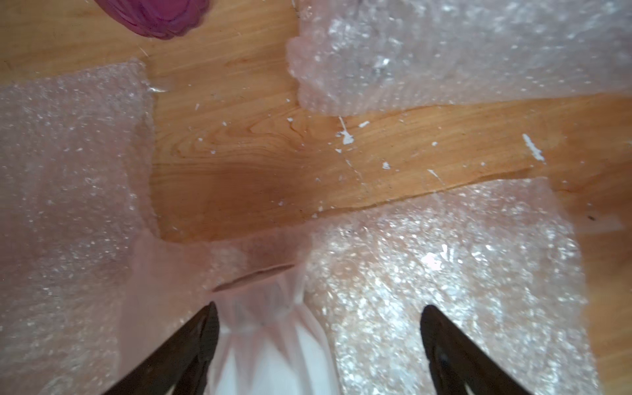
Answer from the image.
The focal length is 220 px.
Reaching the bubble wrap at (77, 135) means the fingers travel 23.2 centimetres left, 3.7 centimetres up and 14.9 centimetres forward.
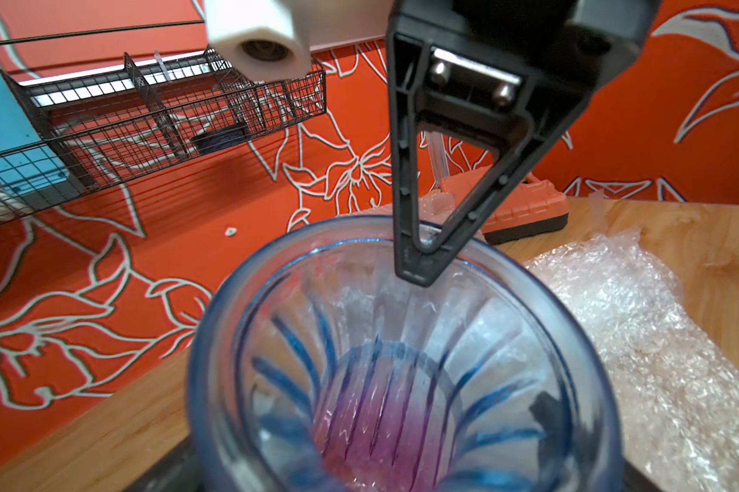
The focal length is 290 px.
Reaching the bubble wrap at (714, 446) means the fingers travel 22.0 centimetres right, 11.5 centimetres down and 5.7 centimetres forward.
